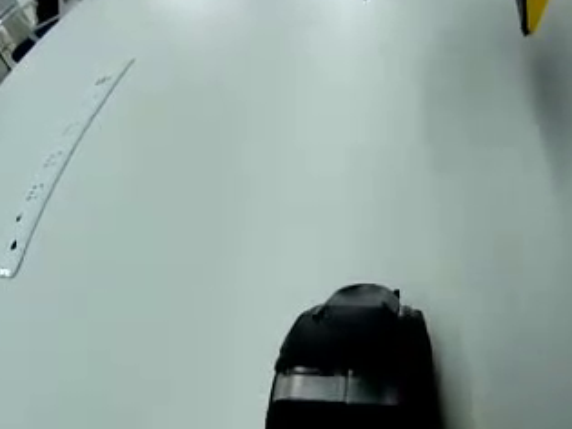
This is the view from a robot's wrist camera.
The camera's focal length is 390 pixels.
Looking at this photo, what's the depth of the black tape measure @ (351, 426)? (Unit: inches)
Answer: 2.9
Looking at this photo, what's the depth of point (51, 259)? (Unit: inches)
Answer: 10.7
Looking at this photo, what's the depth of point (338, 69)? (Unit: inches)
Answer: 11.6
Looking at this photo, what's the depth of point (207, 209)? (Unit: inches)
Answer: 9.6
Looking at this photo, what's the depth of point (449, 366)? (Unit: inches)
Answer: 5.9
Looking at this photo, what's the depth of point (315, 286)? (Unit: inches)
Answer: 7.6
